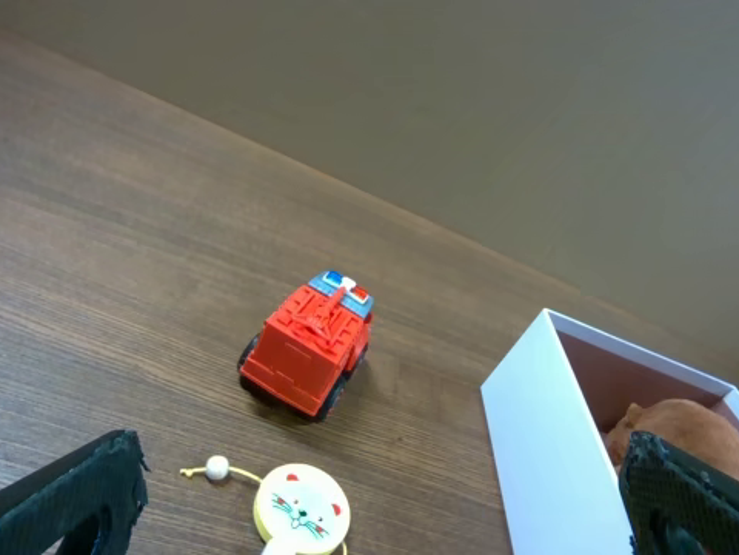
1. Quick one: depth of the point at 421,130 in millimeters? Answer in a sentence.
From the viewpoint of this photo, the point at 421,130 is 574mm away.
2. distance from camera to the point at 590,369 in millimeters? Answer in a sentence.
Relative to the camera, the point at 590,369 sits at a depth of 390mm.
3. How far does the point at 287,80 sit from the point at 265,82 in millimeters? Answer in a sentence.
Measured in 3D, the distance from the point at 265,82 to the point at 287,80 is 25mm.
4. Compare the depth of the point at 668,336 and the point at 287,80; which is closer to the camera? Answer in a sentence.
For the point at 668,336 versus the point at 287,80, closer to the camera is the point at 287,80.
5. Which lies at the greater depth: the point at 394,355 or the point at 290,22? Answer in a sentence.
Of the pair the point at 394,355 and the point at 290,22, the one farther out is the point at 290,22.
